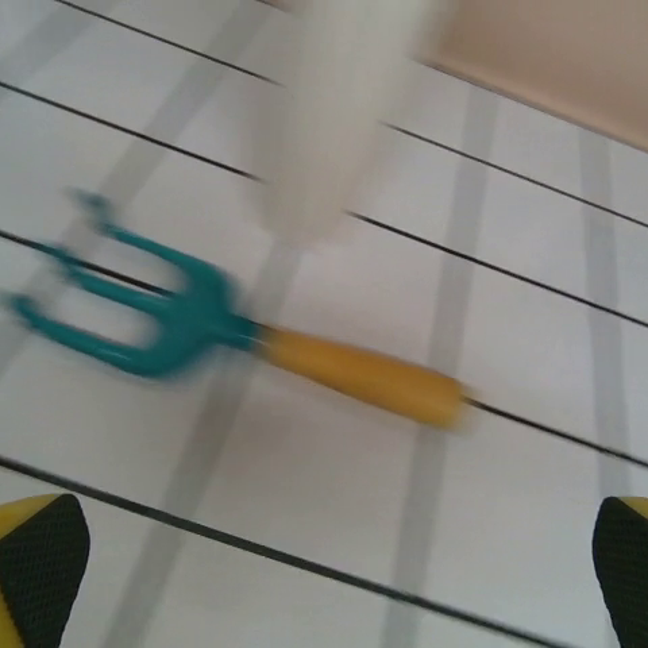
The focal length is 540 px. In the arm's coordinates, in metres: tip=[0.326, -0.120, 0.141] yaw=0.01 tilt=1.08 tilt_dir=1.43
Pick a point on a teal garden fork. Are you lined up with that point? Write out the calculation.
Teal garden fork: pixel (161, 317)
Spot straight below the gripper: (242, 608)
Offset right in the picture: about -0.051 m
Offset up in the picture: about 0.122 m
Picture right, in the arm's axes = (cos(yaw), sin(yaw)) = (cos(0.01), sin(0.01)) = (1.000, 0.010)
Picture up, in the arm's axes = (-sin(yaw), cos(yaw)) = (-0.010, 1.000)
Move = offset right * picture right + offset up * picture up = -0.051 * (1.000, 0.010) + 0.122 * (-0.010, 1.000) = (-0.052, 0.121) m
New position = tip + move = (0.326, -0.120) + (-0.052, 0.121) = (0.274, 0.001) m
Distance to move = sqrt((-0.052)^2 + 0.121^2) = 0.132 m
Lined up (within 0.02 m)? 0.132 >= 0.02, so no
